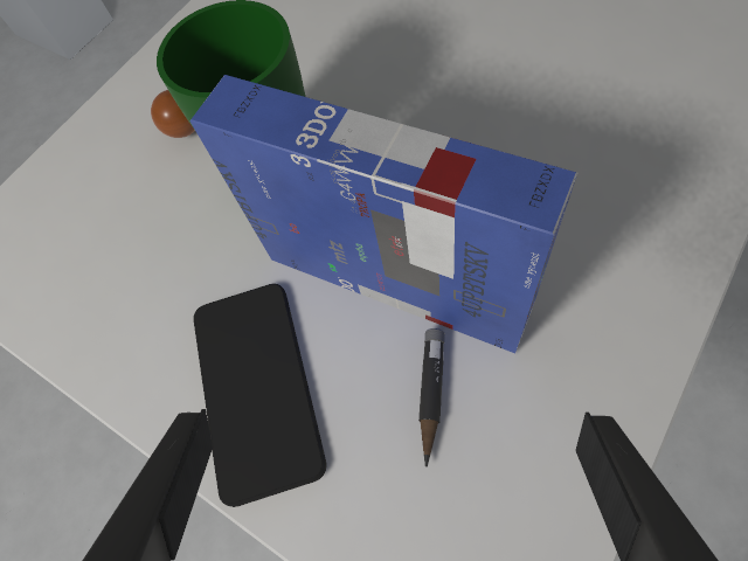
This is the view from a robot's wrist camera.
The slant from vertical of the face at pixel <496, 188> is 90°.
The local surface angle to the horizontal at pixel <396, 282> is 90°.
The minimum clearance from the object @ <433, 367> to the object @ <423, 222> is 7 millimeters.
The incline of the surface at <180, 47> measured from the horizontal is 89°.
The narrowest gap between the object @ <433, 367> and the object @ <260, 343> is 65 millimeters.
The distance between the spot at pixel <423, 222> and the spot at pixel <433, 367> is 128 millimeters.
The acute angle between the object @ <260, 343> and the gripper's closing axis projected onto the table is 73°.
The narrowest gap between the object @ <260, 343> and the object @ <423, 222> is 19 millimeters.
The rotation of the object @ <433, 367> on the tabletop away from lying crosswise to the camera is 84°.
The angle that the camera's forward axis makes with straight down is 28°.
